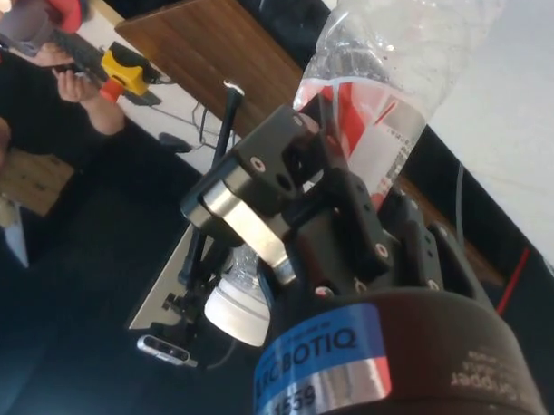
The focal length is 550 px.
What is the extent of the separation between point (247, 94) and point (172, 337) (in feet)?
1.381

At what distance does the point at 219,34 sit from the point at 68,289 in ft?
7.277

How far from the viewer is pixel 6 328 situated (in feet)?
9.378

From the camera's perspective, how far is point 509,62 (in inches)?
17.42

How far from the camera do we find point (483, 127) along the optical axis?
21.55 inches

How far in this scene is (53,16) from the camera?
1.050m

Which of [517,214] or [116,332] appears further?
[116,332]

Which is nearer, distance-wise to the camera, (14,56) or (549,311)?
(549,311)

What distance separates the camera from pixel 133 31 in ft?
3.075

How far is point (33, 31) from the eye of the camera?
1.019 m

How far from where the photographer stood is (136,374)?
2.018 metres

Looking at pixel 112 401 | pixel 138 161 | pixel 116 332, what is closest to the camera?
pixel 112 401

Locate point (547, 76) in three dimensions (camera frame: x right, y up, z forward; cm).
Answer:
(21.0, 10.2, 43.4)

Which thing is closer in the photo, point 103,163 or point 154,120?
point 154,120

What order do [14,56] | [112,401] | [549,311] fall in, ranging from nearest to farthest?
[549,311] → [14,56] → [112,401]

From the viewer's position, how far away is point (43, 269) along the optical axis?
296.3cm

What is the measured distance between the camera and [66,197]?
319.3cm

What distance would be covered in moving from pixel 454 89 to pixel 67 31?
82.8 centimetres

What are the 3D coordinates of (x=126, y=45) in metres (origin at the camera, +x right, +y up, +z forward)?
(-0.290, 0.312, 1.073)

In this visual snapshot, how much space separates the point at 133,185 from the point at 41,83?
1.236m

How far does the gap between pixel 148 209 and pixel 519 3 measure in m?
2.384

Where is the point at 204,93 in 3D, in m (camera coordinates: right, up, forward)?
(-0.133, 0.209, 1.018)

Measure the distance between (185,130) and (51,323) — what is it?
161.1cm
